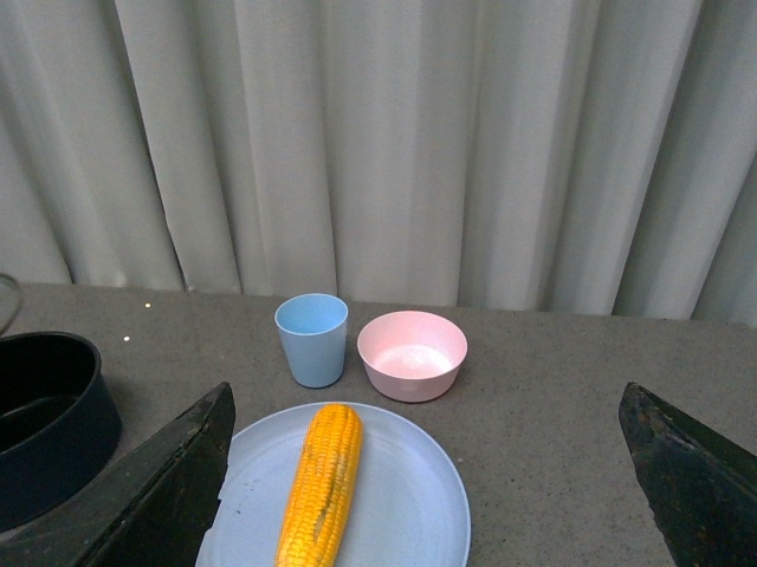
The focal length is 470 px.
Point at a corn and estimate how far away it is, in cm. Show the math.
Position in the image: (316, 513)
Edge pixels: (293, 481), (352, 496)
Apparent size = sqrt((352 - 293)^2 + (496 - 481)^2) = 61 px
Physical size: about 4.7 cm
Depth = focal length * physical size / apparent size = 470 * 4.7 / 61 = 36.2 cm
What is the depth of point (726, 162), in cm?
52.1
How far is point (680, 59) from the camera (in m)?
0.481
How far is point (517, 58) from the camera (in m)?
0.507
